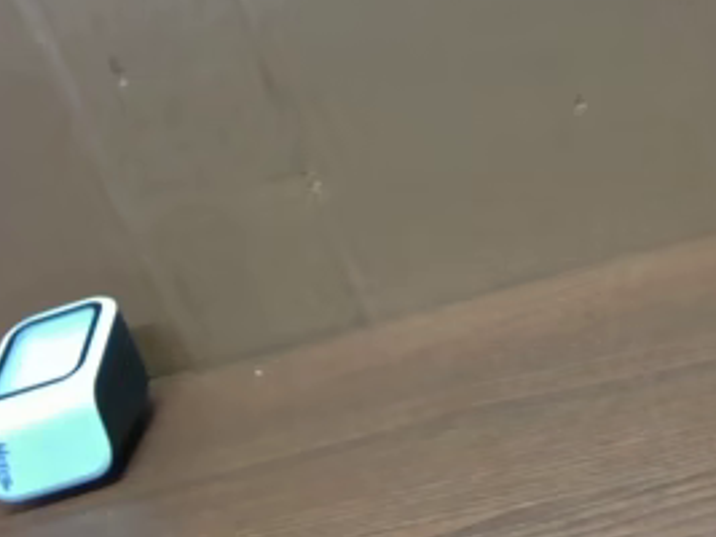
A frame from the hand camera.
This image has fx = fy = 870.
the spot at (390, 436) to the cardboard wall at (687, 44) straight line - 0.315 m.
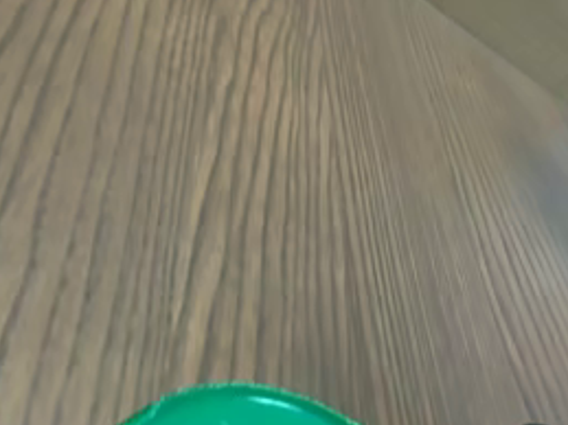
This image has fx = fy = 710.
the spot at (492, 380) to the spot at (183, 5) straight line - 0.227 m.
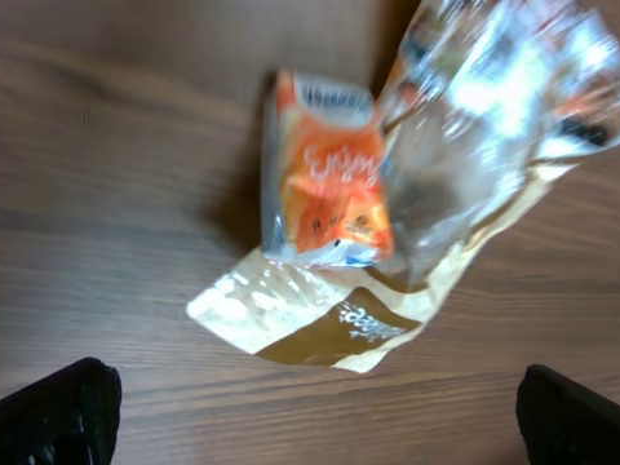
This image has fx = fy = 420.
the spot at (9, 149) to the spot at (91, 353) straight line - 0.114 m.
